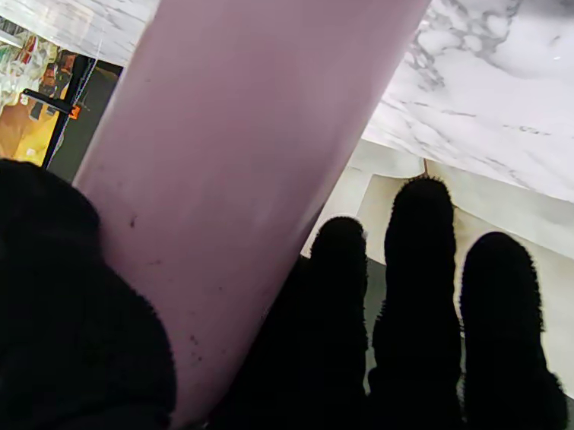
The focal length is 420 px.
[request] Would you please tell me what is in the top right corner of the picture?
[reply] It is a white surface with grey marble veining.
[request] How far away does the point located at (248, 145) sit from the point where this was shot? (in millimeters)
[reply] 93
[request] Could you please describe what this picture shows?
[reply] A large, smooth pink object with a few dark specks lies between black, fuzzy-edged gripper fingers, with a white and grey marble-patterned surface behind it.
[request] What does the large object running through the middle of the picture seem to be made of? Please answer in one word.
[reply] Plastic
